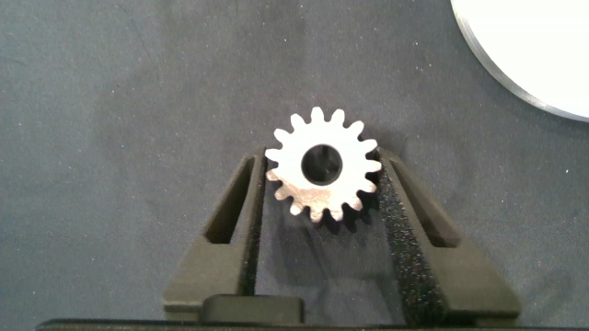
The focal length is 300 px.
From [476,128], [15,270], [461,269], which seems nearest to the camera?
[461,269]

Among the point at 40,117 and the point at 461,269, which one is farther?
the point at 40,117

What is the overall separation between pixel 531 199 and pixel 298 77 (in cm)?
11.4

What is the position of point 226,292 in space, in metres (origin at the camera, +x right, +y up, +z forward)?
(-0.015, -0.028, 0.065)

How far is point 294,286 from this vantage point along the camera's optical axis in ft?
0.450

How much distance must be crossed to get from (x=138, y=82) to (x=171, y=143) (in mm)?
33

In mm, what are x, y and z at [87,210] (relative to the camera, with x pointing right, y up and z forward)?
(-100, -22, 143)

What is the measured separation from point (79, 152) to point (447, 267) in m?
0.159

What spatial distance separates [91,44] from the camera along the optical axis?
0.455 feet

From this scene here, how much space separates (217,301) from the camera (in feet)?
0.203

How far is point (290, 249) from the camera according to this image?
13.6 centimetres

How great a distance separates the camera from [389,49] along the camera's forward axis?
0.128 metres

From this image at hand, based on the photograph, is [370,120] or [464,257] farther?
[370,120]

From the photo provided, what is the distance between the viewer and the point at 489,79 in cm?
12.6

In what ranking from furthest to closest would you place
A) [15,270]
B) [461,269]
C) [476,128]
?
[15,270], [476,128], [461,269]

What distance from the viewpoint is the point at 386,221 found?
109 mm

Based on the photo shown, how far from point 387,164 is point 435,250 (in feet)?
0.136

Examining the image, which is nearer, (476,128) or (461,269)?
(461,269)

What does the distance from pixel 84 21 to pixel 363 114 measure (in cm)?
13.7

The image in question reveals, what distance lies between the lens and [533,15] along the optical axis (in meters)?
0.117

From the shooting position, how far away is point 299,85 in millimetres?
132

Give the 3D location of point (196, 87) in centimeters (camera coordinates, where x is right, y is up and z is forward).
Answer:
(-4.5, 3.5, 13.6)

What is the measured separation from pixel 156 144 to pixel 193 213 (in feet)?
0.120
